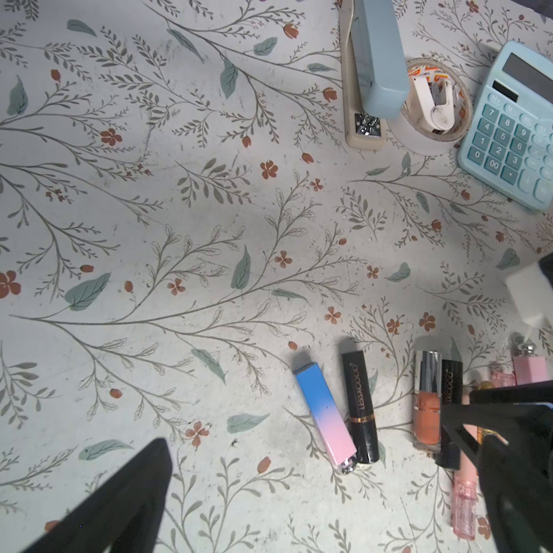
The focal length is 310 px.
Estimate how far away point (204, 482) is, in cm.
22.0
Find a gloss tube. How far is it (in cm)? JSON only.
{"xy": [311, 381], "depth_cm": 23.3}
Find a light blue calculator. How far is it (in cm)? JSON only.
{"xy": [532, 100], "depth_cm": 34.8}
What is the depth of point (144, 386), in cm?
22.2
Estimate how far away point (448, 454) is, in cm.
25.1
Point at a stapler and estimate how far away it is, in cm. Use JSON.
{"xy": [373, 56], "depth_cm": 25.7}
